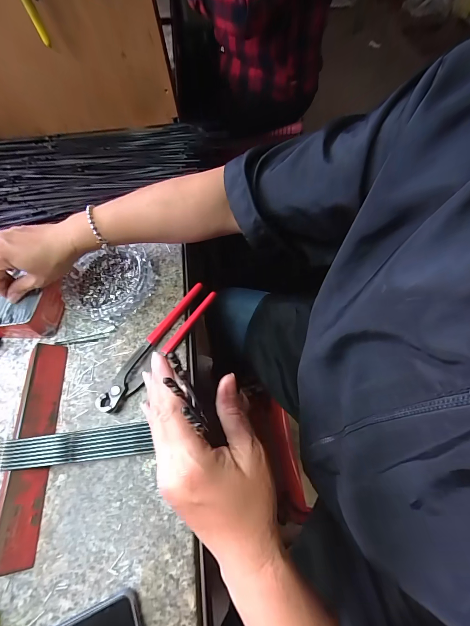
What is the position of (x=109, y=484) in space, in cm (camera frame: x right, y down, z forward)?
(-13.6, 18.7, 31.7)

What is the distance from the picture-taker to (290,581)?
0.580 feet

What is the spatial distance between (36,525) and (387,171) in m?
0.463

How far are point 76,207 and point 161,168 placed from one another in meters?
0.172

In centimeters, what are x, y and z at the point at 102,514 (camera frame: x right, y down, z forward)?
(-13.8, 21.1, 30.5)

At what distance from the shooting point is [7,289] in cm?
36.0

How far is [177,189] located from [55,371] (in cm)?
27.4

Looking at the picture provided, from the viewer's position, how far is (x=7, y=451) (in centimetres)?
30.8

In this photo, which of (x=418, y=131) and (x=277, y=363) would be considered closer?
(x=418, y=131)

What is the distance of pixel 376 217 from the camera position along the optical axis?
0.241 m

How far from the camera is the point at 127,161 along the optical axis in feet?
1.836

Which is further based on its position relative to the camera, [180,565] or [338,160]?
[180,565]

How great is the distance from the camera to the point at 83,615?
0.844 feet

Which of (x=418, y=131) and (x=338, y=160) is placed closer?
(x=418, y=131)

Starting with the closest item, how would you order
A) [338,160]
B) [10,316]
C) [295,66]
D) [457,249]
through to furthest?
[457,249], [338,160], [10,316], [295,66]

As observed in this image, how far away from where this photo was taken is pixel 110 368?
1.235 ft

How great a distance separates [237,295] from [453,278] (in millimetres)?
406

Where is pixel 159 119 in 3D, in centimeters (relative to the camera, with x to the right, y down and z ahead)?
(-16.5, -42.6, 64.2)

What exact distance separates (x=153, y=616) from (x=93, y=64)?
786mm

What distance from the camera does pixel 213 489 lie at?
0.575ft

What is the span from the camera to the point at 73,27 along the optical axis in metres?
0.460

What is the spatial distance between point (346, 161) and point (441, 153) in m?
0.067

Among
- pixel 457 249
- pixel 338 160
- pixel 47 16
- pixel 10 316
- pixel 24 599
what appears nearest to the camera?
pixel 457 249
